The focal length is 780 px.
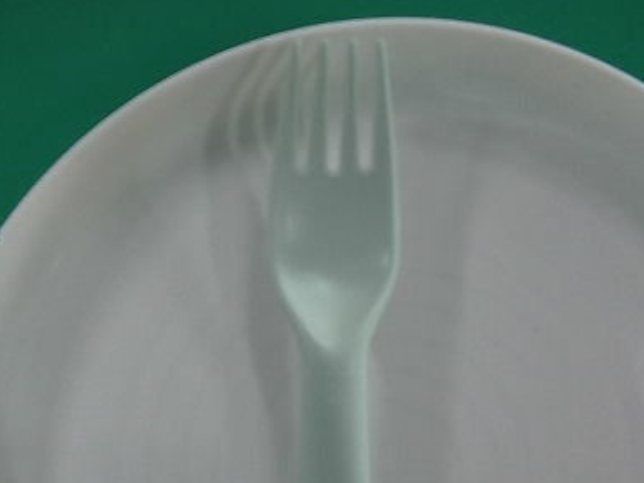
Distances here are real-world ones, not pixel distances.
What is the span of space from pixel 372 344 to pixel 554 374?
3.8cm

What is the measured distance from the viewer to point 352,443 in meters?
0.16

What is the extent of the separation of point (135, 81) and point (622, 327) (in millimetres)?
115

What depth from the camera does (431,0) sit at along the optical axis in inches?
6.65

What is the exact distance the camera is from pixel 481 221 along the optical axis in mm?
164

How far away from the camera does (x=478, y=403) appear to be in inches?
6.44

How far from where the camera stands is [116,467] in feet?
0.52

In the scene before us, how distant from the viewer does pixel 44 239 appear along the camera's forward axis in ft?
0.50

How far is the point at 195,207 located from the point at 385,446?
0.06m

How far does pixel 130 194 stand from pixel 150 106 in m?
0.02

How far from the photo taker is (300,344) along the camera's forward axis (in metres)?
0.16

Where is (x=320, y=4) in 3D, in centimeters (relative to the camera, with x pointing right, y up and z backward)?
(0.0, 5.1, -16.8)

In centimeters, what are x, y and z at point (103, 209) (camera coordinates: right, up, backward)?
(-4.5, 0.6, -15.6)

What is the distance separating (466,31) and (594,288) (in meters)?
0.06

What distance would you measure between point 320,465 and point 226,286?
0.133 ft

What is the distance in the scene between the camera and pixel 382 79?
0.16 meters

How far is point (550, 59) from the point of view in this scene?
150 mm

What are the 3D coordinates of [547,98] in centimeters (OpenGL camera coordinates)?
(4.4, 2.8, -15.7)
